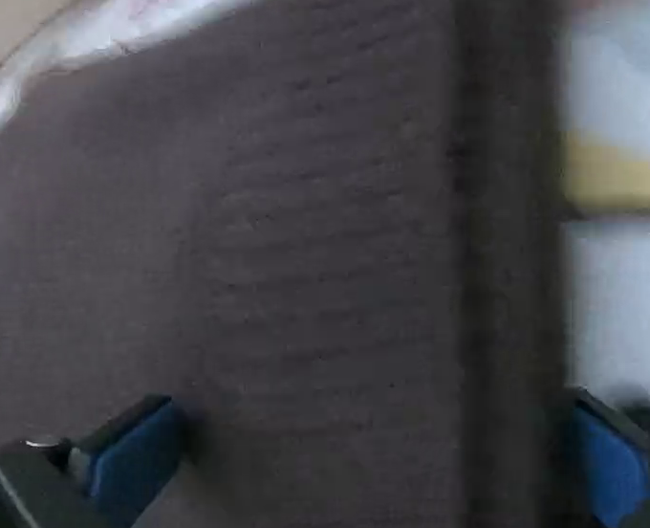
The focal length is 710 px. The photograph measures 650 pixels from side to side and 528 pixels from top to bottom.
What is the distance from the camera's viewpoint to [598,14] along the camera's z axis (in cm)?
18.4

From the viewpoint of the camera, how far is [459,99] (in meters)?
0.148

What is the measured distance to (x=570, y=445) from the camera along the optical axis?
0.121 m

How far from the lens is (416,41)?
0.157 meters

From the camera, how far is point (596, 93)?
0.174 meters

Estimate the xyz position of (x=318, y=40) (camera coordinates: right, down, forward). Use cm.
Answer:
(-0.2, -5.4, 16.6)

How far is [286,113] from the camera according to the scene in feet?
0.536

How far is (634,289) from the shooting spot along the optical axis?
0.482 ft

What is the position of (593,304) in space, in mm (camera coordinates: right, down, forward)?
(60, 9, 152)

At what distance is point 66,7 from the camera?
0.501 m

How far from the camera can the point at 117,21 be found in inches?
16.73
